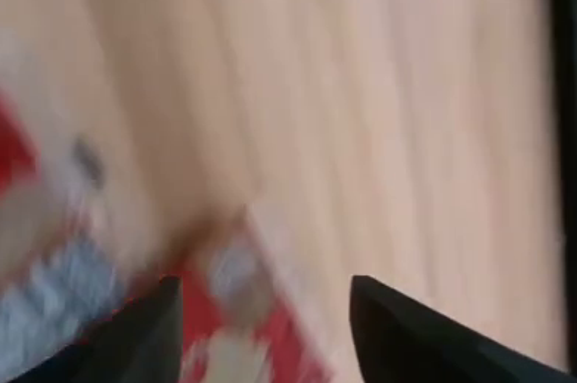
### What forward advance puts the fingertips level with the red popcorn bag at (x=254, y=370)? A rough figure will do. Answer in a sentence.
The red popcorn bag at (x=254, y=370) is 8 cm ahead.

### In the camera on the hand, the red popcorn bag at (x=254, y=370) is how much up or down from the gripper center line? A rough figure will do. Tell me briefly.
8 cm down.

